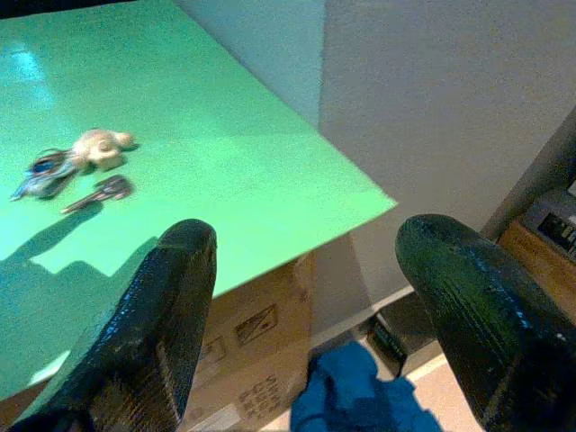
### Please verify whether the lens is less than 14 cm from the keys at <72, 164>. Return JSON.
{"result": false}

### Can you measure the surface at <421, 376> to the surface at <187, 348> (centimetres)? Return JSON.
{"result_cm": 75.9}

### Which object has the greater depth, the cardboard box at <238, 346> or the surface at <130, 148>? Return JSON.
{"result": "cardboard box at <238, 346>"}

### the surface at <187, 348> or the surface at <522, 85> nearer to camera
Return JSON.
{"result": "surface at <187, 348>"}

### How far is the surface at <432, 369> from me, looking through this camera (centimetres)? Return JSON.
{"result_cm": 72.2}

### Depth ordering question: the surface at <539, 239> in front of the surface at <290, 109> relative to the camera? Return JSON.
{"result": false}

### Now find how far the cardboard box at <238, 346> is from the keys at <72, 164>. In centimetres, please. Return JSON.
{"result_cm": 22.4}

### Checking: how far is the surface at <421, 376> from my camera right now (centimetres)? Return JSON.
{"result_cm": 71.3}

